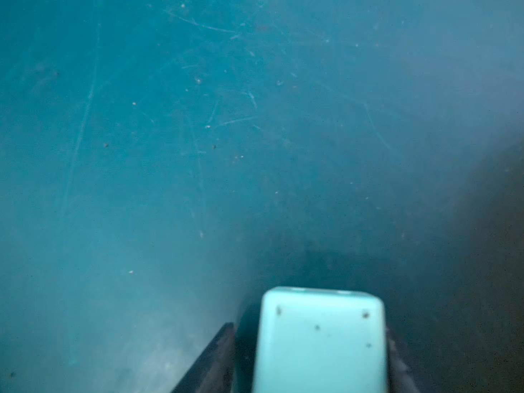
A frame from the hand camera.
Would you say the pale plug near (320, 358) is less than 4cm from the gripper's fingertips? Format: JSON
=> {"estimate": true}
